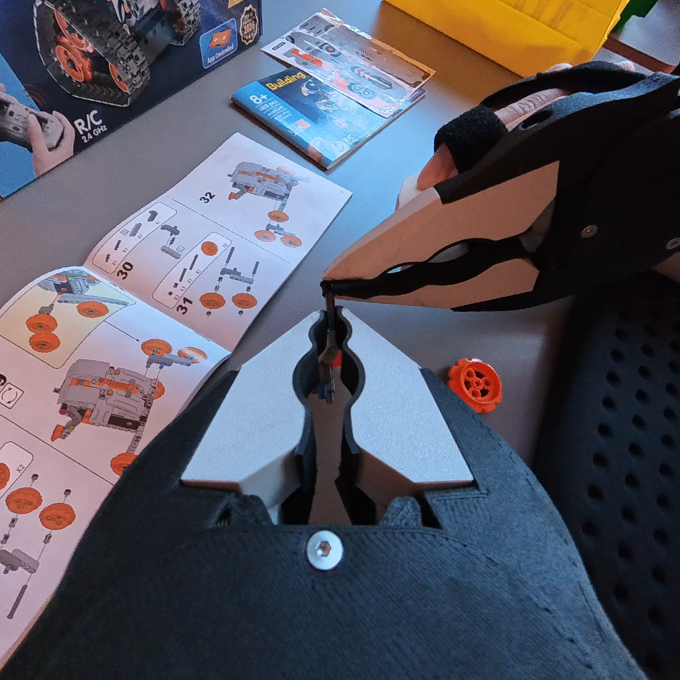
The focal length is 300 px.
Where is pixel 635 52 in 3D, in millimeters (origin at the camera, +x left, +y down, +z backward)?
(-482, -470, -501)

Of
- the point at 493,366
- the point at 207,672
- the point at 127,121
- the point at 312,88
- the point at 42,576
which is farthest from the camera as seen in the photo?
the point at 312,88

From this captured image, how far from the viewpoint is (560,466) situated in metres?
0.196

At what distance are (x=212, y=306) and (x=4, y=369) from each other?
11.8 centimetres

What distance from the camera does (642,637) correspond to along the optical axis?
16.5cm

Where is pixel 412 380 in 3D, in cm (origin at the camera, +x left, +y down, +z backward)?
(-2.2, 1.2, -9.2)

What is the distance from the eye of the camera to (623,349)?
0.235 m

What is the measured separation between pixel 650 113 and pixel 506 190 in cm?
4.3

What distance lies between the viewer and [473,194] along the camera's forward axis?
11.5 cm

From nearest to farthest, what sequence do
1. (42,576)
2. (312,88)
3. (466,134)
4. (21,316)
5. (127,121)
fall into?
(466,134) → (42,576) → (21,316) → (127,121) → (312,88)

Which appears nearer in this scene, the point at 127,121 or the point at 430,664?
the point at 430,664

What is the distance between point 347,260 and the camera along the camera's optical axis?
143 millimetres

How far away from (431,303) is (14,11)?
0.295 metres

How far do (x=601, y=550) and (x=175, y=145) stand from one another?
0.426m

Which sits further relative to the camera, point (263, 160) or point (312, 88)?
point (312, 88)

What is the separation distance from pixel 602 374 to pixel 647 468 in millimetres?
63

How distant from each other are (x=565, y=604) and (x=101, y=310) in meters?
0.237

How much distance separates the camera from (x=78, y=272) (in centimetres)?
20.0

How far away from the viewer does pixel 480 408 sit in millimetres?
210

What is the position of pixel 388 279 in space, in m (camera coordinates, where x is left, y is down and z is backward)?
(-0.025, -0.031, -0.154)

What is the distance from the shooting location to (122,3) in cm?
21.3

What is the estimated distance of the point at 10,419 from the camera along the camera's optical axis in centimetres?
16.4

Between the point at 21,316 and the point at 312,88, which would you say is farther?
the point at 312,88
